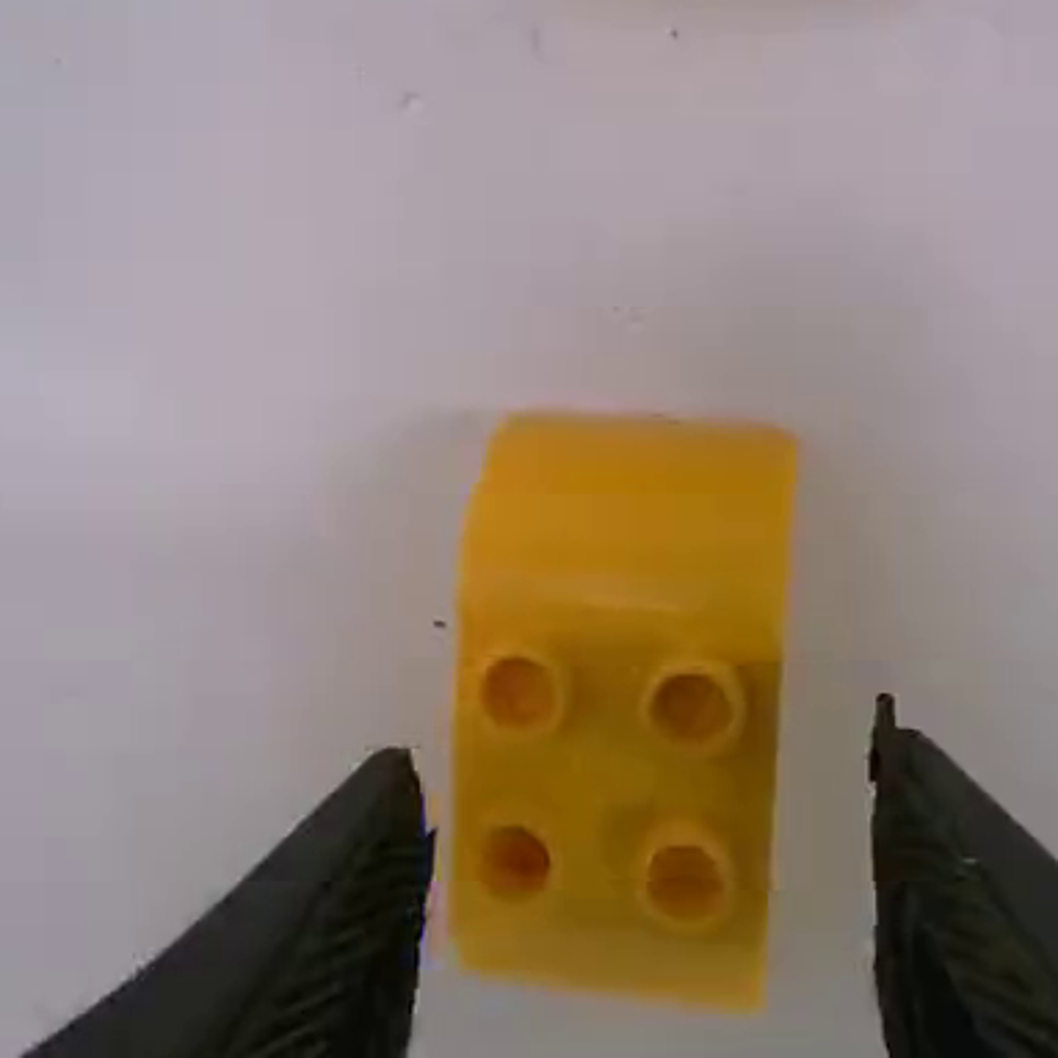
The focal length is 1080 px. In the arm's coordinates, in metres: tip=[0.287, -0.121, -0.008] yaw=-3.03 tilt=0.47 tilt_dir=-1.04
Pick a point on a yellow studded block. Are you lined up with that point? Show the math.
Yellow studded block: pixel (628, 540)
Where the gripper would land: (653, 786)
Offset right in the picture: about -0.003 m
Offset up in the picture: about 0.022 m
Picture right, in the arm's axes = (cos(yaw), sin(yaw)) = (cos(-3.03), sin(-3.03)) = (-0.994, -0.111)
Picture up, in the arm's axes = (-sin(yaw), cos(yaw)) = (0.111, -0.994)
Move = offset right * picture right + offset up * picture up = -0.003 * (-0.994, -0.111) + 0.022 * (0.111, -0.994) = (0.005, -0.022) m
Target = tip + move = (0.287, -0.121) + (0.005, -0.022) = (0.292, -0.143) m
Length of the move = sqrt(0.005^2 + (-0.022)^2) = 0.023 m
Lined up (within 0.02 m)? 0.023 >= 0.02, so no
